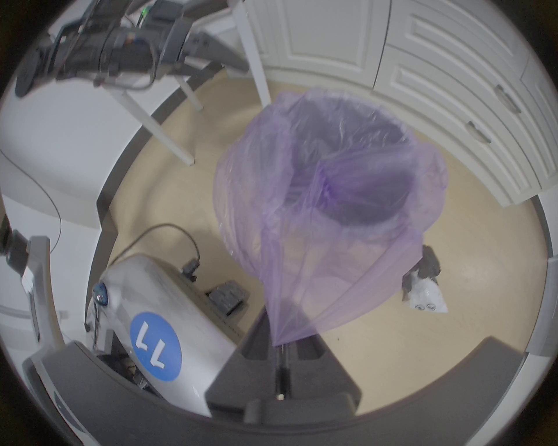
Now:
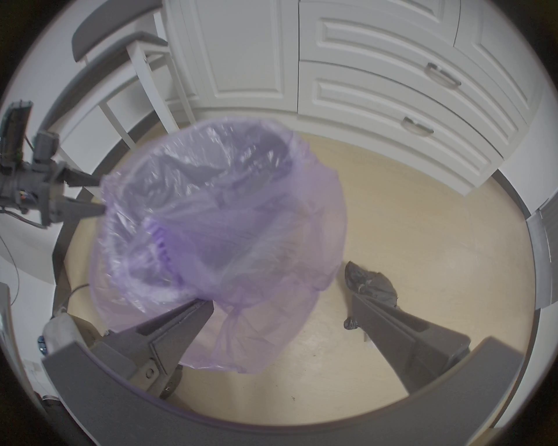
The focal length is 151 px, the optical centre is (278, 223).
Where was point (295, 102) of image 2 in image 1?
[372, 79]
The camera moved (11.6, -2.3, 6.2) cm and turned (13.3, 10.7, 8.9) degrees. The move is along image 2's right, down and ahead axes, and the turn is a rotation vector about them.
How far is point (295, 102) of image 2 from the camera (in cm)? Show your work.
Match in image 1: (372, 79)
Lens distortion: too large to triangulate
Depth by eye ≈ 42.9 cm
